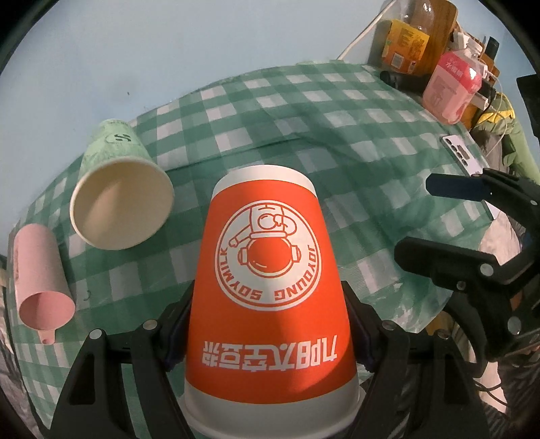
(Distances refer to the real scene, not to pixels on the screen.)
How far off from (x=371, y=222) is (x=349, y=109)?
6.77 inches

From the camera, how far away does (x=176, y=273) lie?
0.494ft

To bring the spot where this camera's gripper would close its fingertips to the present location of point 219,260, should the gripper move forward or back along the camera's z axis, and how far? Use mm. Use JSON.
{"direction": "back", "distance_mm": 58}

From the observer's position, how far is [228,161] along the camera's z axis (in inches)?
7.64

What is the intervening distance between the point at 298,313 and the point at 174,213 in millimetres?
150

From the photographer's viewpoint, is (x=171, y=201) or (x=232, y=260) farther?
(x=171, y=201)

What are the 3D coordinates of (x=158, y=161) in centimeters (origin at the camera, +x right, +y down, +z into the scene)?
(-12.1, -7.2, 19.7)

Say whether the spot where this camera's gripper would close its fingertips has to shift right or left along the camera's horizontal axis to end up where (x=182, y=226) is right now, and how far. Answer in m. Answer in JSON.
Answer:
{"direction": "left", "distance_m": 0.074}

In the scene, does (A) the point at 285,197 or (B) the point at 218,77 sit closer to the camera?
(A) the point at 285,197

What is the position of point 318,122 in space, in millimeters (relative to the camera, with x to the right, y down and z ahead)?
(60, -126, 220)

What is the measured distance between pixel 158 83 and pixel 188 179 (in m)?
0.179

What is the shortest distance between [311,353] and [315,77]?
14.31 inches

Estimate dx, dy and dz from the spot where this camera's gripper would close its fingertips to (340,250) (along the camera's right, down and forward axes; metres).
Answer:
(0.058, -0.017, 0.029)

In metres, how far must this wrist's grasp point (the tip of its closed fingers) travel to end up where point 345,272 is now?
0.064

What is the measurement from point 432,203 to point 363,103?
0.580 ft

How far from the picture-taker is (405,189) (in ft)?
0.603

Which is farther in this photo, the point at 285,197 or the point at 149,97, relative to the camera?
the point at 149,97

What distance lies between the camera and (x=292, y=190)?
87mm

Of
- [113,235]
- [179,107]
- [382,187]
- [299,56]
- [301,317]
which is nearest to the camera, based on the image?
[301,317]

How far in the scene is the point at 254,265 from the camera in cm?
6.7

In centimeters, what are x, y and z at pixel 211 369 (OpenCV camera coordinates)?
(-1.9, 4.7, 5.5)

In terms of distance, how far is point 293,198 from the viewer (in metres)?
0.085

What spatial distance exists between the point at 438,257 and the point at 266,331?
7.6 centimetres

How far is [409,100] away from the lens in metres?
0.263

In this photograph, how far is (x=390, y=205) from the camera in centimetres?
17.5

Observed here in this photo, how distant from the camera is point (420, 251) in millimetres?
74

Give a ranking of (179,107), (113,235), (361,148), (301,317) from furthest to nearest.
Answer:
1. (179,107)
2. (361,148)
3. (113,235)
4. (301,317)
